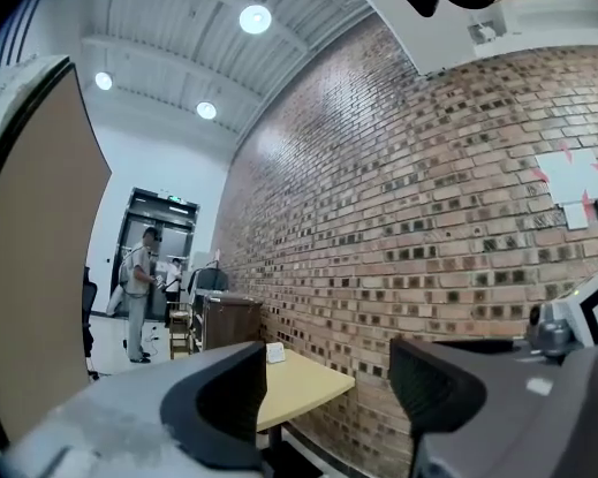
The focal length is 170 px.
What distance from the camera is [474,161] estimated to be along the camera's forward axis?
471mm

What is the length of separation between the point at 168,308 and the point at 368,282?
320.3 cm

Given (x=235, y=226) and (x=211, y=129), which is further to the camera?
(x=211, y=129)

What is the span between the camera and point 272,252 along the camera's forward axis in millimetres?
1633

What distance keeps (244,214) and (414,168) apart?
2.39 m

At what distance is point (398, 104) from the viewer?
2.748 ft

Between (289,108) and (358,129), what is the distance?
1892 millimetres

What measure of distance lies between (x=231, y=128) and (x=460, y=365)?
671.5 cm

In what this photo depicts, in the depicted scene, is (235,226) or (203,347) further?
(235,226)

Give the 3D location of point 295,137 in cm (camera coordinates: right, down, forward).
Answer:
(-6.5, -116.5, 187.7)

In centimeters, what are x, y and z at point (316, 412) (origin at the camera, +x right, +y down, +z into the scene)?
(6.5, 109.2, 79.2)

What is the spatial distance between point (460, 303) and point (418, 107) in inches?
40.83

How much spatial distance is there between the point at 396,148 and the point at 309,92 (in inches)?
76.64

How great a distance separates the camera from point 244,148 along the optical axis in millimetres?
4267

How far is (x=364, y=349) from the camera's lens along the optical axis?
0.69 metres

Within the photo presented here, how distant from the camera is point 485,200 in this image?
0.42 m

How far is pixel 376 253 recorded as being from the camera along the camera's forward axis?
780 millimetres

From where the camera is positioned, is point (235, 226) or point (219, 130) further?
point (219, 130)

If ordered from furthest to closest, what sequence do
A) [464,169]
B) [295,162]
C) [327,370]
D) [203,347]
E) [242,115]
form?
[242,115]
[295,162]
[203,347]
[327,370]
[464,169]

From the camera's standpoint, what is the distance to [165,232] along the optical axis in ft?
13.87

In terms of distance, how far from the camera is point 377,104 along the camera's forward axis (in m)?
0.98

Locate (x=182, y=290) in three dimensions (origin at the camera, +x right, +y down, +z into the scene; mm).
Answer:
(-2752, 1151, 3679)

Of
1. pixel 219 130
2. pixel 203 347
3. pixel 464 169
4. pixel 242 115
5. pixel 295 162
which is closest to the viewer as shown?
pixel 464 169
